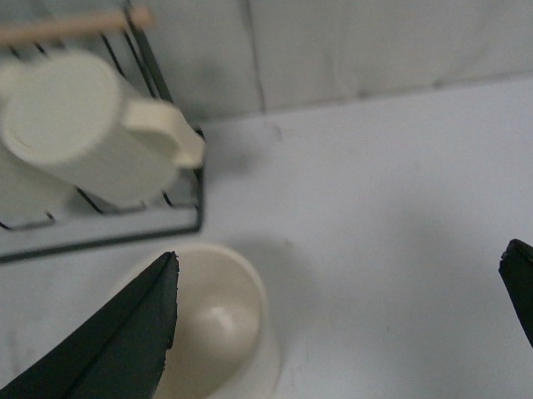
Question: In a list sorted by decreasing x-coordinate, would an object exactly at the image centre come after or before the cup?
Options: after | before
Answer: before

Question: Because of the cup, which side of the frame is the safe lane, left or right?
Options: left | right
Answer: right

